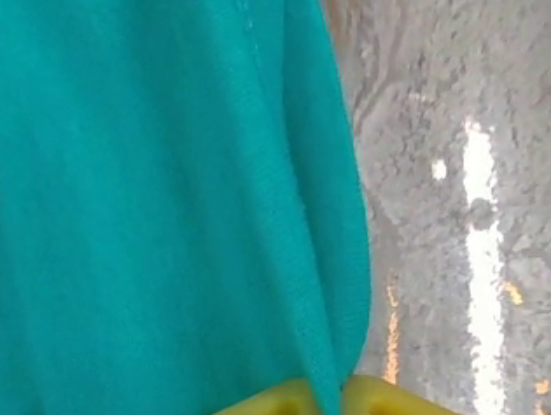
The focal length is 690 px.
[request] how far away is the cloth seen at (16, 125) from the camera in this shot
[reply] Approx. 5.1 in.
[request] i need the depth for the point at (378, 398)
[reply] Approx. 3.3 in.
[request] Please report the distance between the lens and the point at (291, 21).
[reply] Approx. 5.3 in.
[request] Estimate depth: the point at (520, 373).
[reply] Approx. 5.4 in.
[request] Need depth of the point at (376, 312) from the camera.
[reply] Approx. 5.4 in.
[request] Distance from the point at (181, 184) to the cloth seen at (16, 125)?
[reply] Approx. 1.3 in.
[request] Say the depth of the point at (181, 184).
[reply] Approx. 4.9 in.
[request] what is distance of the point at (495, 377) to the camera
[reply] Approx. 5.3 in.
